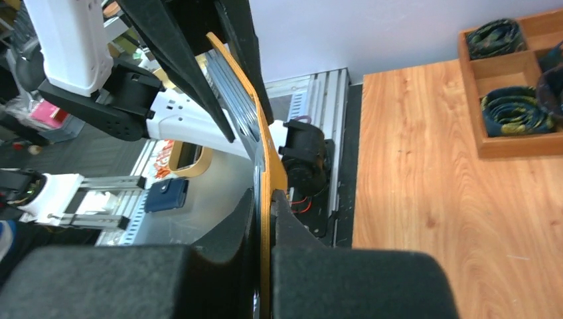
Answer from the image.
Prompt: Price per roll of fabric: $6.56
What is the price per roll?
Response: $6.56

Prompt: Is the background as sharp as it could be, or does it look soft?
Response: The background looks somewhat soft and blurry.

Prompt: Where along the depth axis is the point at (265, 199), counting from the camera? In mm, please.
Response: 116 mm.

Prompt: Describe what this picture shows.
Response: A wrist-camera view shows dark gripper fingers in front of a thin orange-yellow and silvery item, with a white and black robot arm, a wood-grain surface and a wooden tray of rolled patterned fabric nearby.

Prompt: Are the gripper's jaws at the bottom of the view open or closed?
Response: They look closed, or almost closed, on a thin item.

